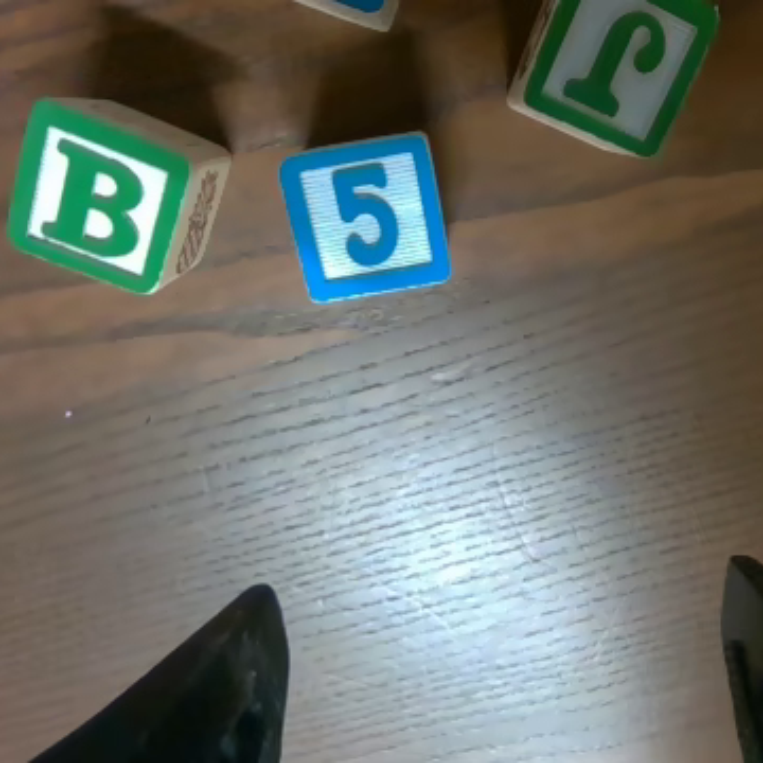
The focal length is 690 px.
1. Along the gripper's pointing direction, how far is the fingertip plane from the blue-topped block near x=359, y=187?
2.6 inches
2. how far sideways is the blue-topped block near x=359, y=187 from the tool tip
left 1.0 inches
